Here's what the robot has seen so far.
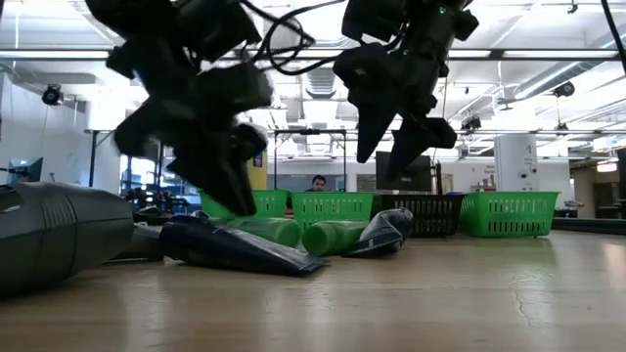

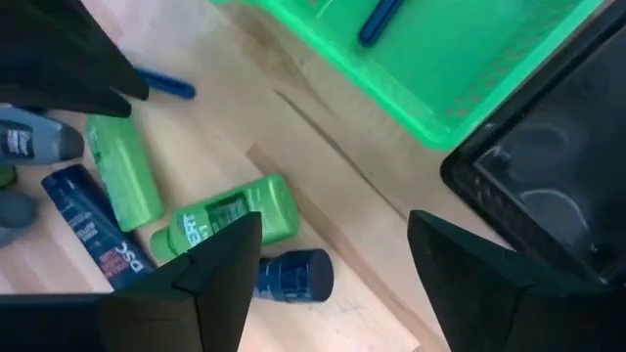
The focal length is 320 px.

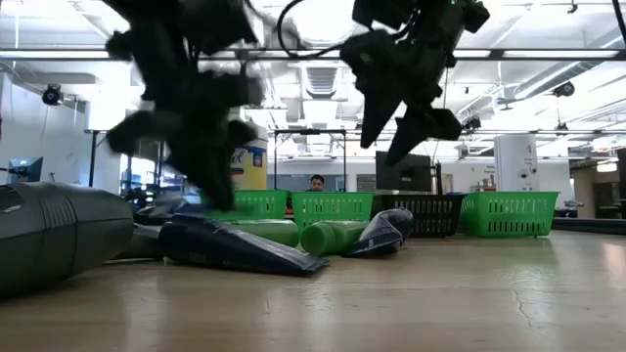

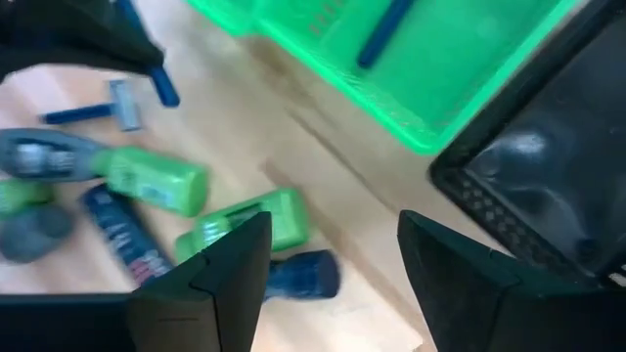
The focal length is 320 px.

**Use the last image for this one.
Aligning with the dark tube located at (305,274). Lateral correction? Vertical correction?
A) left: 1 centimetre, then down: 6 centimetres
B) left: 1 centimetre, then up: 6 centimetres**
A

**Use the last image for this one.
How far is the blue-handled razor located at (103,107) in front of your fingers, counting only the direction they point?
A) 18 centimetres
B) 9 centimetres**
A

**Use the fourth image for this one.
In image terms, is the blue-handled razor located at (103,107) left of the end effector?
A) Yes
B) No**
A

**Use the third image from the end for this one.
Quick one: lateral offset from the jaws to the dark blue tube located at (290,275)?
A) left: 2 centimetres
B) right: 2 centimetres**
A

